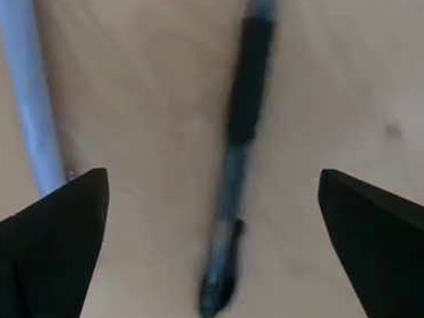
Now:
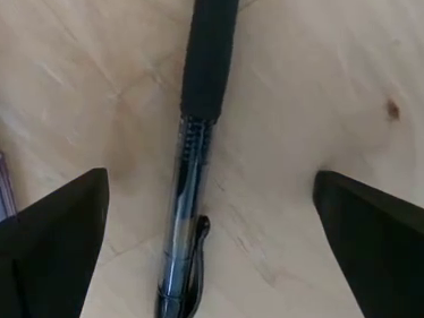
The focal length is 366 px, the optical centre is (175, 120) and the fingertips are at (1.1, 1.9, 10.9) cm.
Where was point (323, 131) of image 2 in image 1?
[337, 148]
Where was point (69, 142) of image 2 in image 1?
[132, 161]
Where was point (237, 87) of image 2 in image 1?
[269, 116]
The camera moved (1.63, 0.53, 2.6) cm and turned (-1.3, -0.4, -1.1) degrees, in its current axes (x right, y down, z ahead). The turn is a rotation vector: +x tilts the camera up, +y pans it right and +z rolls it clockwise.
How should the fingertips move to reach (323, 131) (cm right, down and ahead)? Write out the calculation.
In image 1: (337, 148)
Lens distortion: small
With the camera's turn undone = (337, 148) rotated by (1.3, 0.4, 1.1) degrees = (339, 143)
Shift in x = 339 - 323 = 16 px
Pixels from centre = 339 - 175 = 164 px
Depth = (focal length × move right - pixels from centre × move ahead) / shift = (366 × 1.63 - 164 × 2.6) / 16 = (596.58 - 426.4) / 16 = 170.18 / 16 = 10.6 cm
Right of the camera = (x - centre x) × depth / focal length = (323 - 175) × 10.6 / 366 = 4.3 cm
Down from the camera = (y - centre y) × depth / focal length = (131 - 120) × 10.6 / 366 = 0.3 cm
From the fingertips = (right, down, depth) - fingertips = (4.3, 0.3, 10.6) - (1.1, 1.9, 10.9) = (3.2, -1.6, -0.3) cm
If I closed now, would that point be between the fingertips? maybe
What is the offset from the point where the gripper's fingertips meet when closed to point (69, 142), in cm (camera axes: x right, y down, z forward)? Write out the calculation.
In image 1: (132, 161)
Lens distortion: small
With the camera's turn undone = (132, 161) rotated by (1.3, 0.4, 1.1) degrees = (134, 152)
Shift in x = 134 - 69 = 65 px
Pixels from centre = 134 - 175 = -41 px
Depth = (focal length × move right - pixels from centre × move ahead) / shift = (366 × 1.63 - (-41) × 2.6) / 65 = (596.58 - (-106.6)) / 65 = 703.18 / 65 = 10.8 cm
Right of the camera = (x - centre x) × depth / focal length = (69 - 175) × 10.8 / 366 = -3.1 cm
Down from the camera = (y - centre y) × depth / focal length = (142 - 120) × 10.8 / 366 = 0.6 cm
From the fingertips = (right, down, depth) - fingertips = (-3.1, 0.6, 10.8) - (1.1, 1.9, 10.9) = (-4.2, -1.3, -0.1) cm
If I closed now, would that point be between the fingertips? maybe
